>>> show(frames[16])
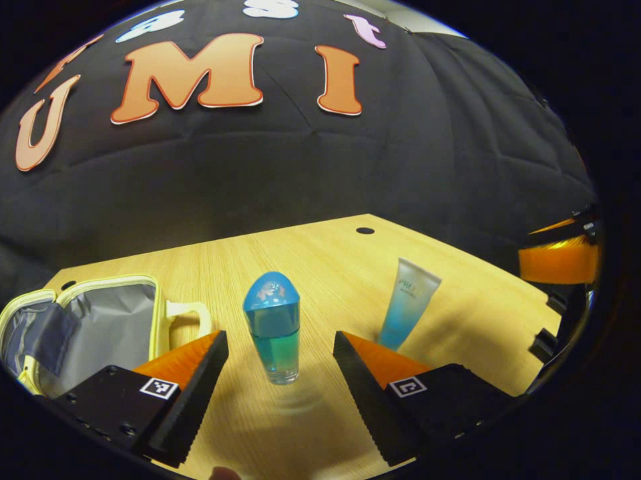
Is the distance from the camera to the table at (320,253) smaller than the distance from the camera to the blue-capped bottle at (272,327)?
No
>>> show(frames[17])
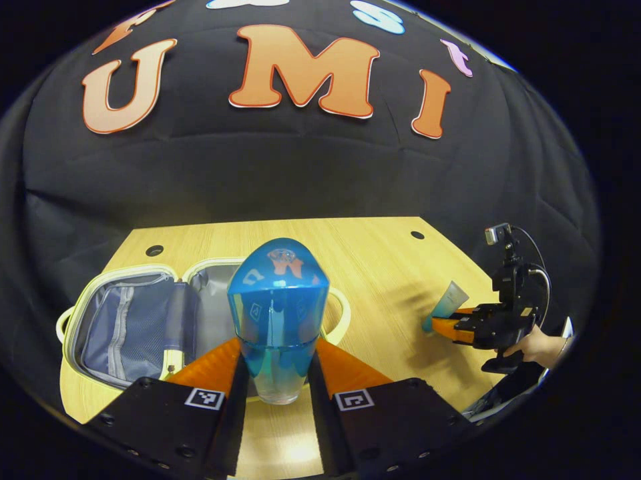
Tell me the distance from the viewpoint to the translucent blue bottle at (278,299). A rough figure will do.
0.08 m
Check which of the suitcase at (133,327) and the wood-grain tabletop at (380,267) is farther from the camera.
The wood-grain tabletop
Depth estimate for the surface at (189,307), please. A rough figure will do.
0.30 m
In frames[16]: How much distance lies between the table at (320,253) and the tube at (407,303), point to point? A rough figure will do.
0.31 m
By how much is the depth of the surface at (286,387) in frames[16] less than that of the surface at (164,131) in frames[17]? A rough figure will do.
0.18 m
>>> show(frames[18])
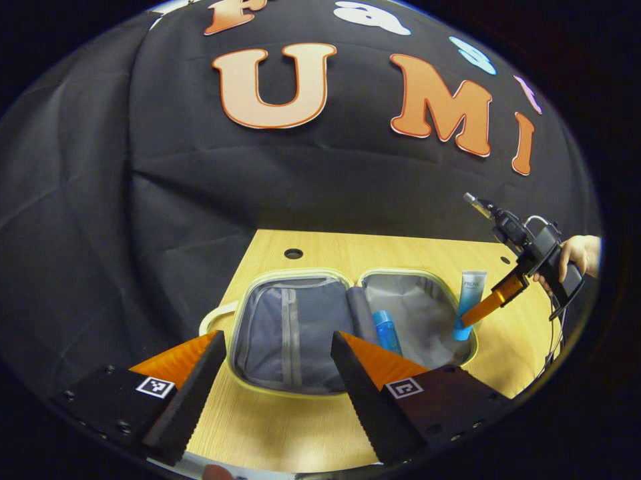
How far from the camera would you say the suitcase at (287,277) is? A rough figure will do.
0.43 m
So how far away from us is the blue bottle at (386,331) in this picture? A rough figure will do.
0.35 m
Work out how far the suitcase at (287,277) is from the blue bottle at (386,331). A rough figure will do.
0.23 m
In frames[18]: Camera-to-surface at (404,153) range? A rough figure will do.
0.51 m
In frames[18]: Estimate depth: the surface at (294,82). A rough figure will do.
0.37 m
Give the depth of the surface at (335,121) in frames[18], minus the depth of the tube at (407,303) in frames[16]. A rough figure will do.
0.27 m
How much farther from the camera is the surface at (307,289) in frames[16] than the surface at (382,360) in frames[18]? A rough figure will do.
0.25 m
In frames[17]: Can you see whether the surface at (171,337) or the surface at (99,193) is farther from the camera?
The surface at (99,193)
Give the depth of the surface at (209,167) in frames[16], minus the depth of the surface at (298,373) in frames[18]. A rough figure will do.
0.19 m
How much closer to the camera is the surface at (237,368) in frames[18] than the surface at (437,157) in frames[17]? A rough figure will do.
0.44 m
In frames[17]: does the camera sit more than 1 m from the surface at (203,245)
No
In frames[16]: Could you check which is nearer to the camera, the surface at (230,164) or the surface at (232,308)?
The surface at (232,308)
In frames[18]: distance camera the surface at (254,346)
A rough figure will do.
0.28 m
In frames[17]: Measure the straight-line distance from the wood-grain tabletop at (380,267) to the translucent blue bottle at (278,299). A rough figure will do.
0.52 m
